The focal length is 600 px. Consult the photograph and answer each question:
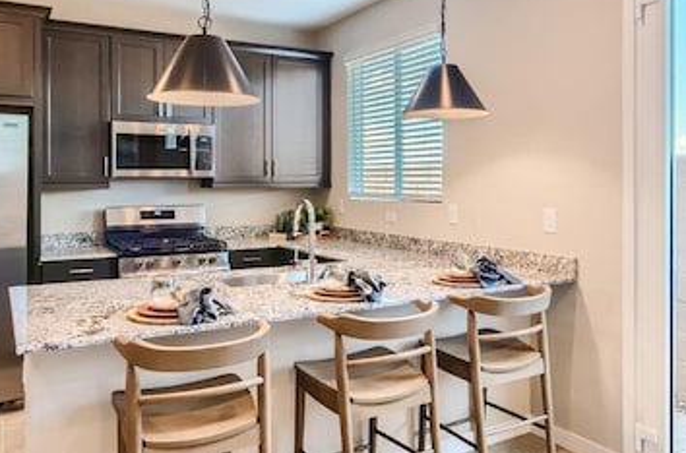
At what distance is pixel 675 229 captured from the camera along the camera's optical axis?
2556 mm

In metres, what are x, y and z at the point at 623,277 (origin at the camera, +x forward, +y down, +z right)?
(2.74, 0.22, 1.25)

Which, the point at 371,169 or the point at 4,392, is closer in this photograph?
the point at 4,392

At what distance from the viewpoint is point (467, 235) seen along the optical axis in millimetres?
3627

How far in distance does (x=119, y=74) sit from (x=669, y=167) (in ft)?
11.5

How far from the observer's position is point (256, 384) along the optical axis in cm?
208

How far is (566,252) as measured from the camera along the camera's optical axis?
3.01 meters

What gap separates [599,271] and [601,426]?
2.37 ft

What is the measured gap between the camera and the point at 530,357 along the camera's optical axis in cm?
275

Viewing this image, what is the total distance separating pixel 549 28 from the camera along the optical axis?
300 cm

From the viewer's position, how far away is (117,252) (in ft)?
13.4

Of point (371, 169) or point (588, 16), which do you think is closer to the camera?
point (588, 16)

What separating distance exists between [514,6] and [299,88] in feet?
7.13

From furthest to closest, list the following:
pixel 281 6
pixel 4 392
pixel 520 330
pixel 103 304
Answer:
1. pixel 281 6
2. pixel 4 392
3. pixel 520 330
4. pixel 103 304

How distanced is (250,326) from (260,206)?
3.06 m

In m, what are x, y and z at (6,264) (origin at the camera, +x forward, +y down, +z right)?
(3.61, 0.21, -1.99)

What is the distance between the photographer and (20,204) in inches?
142

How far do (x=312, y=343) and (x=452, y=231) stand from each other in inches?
56.8

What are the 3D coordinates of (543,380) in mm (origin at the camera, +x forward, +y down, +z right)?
(2781, 674, 892)

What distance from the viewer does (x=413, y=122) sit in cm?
409

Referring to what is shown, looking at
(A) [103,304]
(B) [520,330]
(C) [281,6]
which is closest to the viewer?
(A) [103,304]

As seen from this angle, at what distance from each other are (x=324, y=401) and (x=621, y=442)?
143 cm

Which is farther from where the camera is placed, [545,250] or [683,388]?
[545,250]
